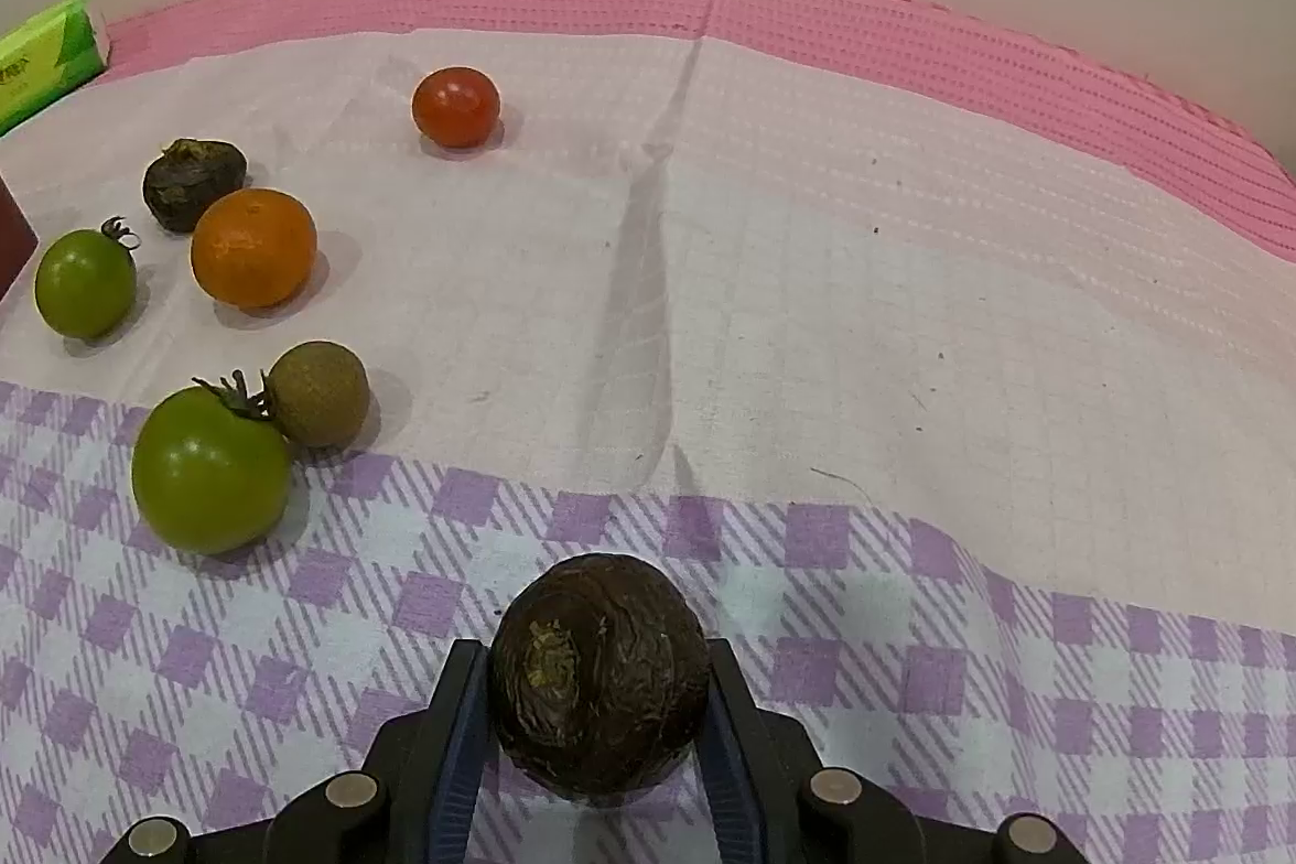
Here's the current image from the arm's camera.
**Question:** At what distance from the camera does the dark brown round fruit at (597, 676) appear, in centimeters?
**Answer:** 10.1 cm

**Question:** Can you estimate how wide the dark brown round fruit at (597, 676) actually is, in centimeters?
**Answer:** 3.6 cm

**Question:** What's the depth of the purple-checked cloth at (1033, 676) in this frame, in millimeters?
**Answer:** 123 mm

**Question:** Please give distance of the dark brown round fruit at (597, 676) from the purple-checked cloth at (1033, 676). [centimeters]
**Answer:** 10.0 cm

